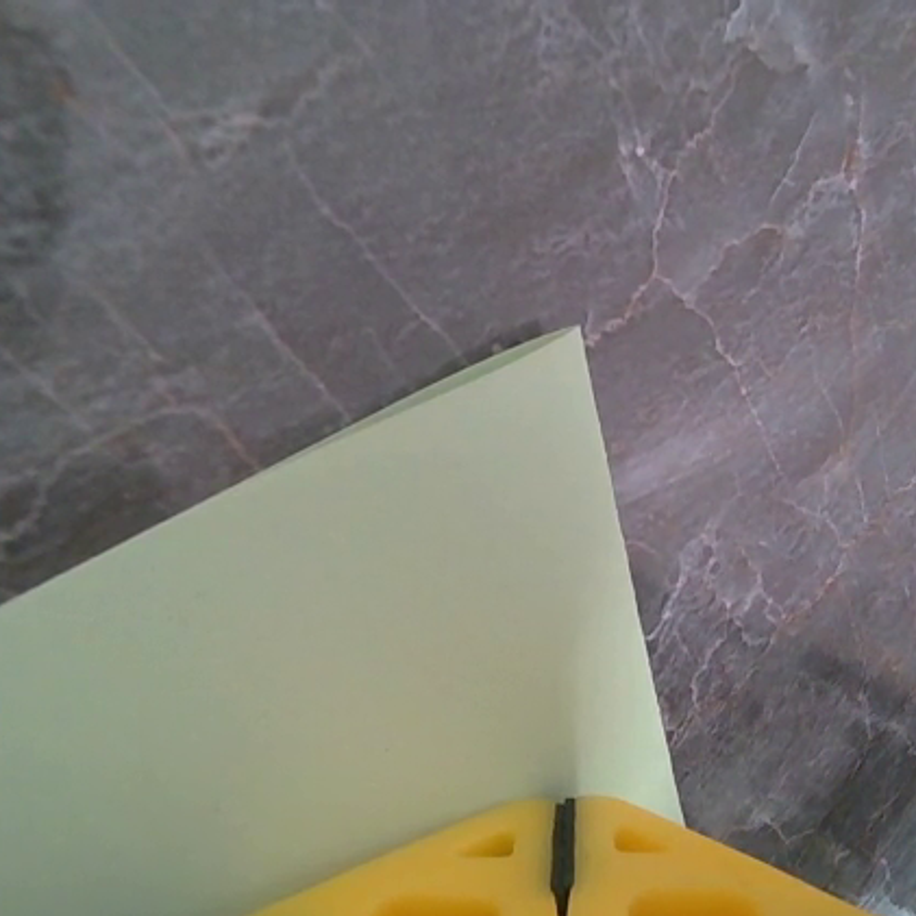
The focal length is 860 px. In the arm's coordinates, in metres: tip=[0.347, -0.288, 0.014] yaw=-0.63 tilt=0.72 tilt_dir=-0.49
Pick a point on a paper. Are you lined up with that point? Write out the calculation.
Paper: at (373, 647)
Where the gripper would land if lowered straight down: (553, 836)
Error right in the image: about -0.020 m
Error up in the image: about 0.031 m
Image right, in the arm's axes = (cos(yaw), sin(yaw)) = (cos(-0.63), sin(-0.63)) = (0.808, -0.589)
Image up, in the arm's axes = (-sin(yaw), cos(yaw)) = (0.589, 0.808)
Move = error right * image right + error up * image up = -0.020 * (0.808, -0.589) + 0.031 * (0.589, 0.808) = (0.002, 0.037) m
New position = tip + move = (0.347, -0.288) + (0.002, 0.037) = (0.349, -0.251) m
Length of the move = sqrt(0.002^2 + 0.037^2) = 0.037 m
Lined up (within 0.02 m)? 0.037 >= 0.02, so no
